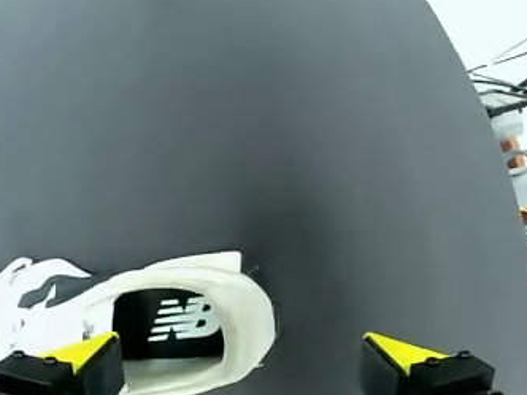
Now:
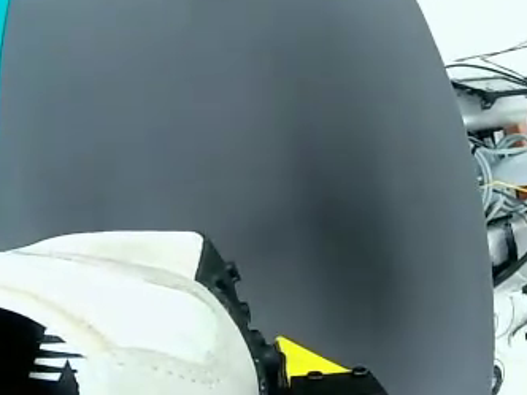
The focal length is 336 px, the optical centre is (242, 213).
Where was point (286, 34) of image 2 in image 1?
[276, 50]
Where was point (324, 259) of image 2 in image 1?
[354, 364]
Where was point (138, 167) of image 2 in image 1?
[80, 256]
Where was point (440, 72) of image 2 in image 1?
[470, 92]
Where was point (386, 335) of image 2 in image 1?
out of view
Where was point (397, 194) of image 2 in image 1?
[441, 261]
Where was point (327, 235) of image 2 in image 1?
[357, 332]
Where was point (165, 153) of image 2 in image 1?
[115, 234]
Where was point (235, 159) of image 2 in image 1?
[218, 239]
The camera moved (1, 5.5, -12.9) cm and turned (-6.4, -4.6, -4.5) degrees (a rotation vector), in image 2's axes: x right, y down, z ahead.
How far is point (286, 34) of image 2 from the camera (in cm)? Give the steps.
Match in image 1: (276, 50)
Lens distortion: too large to triangulate
Depth by eye ≈ 40.5 cm
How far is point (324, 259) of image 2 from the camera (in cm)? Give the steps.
Match in image 1: (354, 364)
Lens distortion: too large to triangulate
Depth by eye ≈ 39.4 cm
